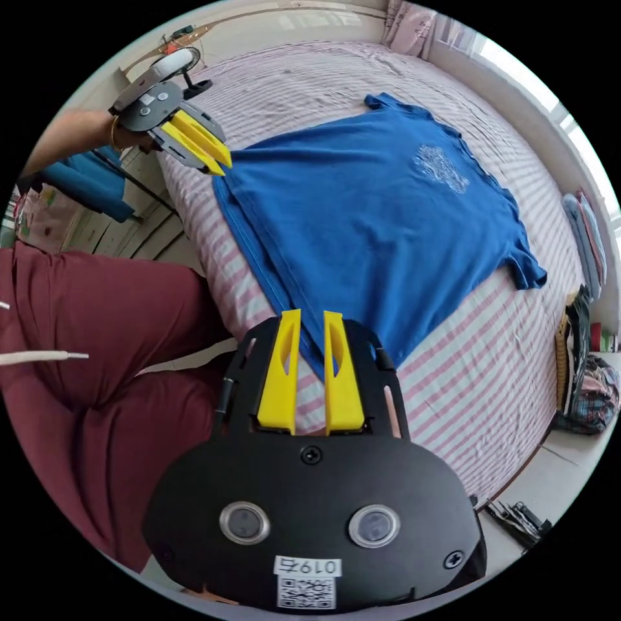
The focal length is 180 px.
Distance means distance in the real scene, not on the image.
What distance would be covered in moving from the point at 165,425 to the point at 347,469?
351 mm

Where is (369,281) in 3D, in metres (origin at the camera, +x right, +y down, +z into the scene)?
(0.092, -0.054, 0.281)

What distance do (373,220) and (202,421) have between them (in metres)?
0.527

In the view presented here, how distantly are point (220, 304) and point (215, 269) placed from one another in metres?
0.067

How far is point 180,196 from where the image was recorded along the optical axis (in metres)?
0.326

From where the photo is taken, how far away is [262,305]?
0.282 meters

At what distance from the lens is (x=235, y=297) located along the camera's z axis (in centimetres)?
28.9

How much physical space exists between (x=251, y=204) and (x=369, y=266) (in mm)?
241

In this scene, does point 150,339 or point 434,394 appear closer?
point 150,339

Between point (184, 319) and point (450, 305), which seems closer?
point (450, 305)

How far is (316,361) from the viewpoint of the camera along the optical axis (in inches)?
10.75

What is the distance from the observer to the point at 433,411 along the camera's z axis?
0.900 ft

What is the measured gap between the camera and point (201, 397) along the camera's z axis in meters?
0.347

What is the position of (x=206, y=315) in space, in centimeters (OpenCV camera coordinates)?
(-25.7, 0.1, 39.8)

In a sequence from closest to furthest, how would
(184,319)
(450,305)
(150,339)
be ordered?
(150,339) → (450,305) → (184,319)

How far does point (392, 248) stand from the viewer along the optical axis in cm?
28.2

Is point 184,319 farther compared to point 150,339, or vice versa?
point 184,319

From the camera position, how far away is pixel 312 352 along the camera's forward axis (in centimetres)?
27.4

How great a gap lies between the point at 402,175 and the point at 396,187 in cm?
4.5

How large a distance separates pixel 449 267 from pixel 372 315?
18.4cm

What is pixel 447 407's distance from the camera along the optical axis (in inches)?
10.76

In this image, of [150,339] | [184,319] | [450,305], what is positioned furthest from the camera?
[184,319]

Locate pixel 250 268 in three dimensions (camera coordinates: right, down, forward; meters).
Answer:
(-0.104, -0.078, 0.286)
